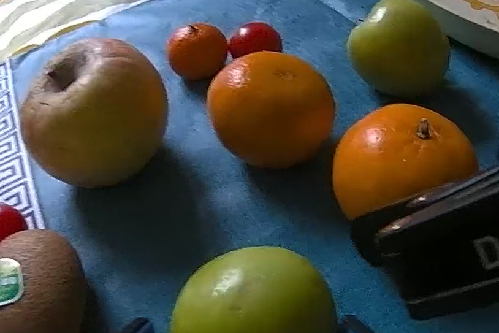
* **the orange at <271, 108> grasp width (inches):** 2
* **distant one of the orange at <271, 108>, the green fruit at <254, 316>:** orange
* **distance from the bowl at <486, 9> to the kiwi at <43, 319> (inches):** 14
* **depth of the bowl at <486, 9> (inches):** 11
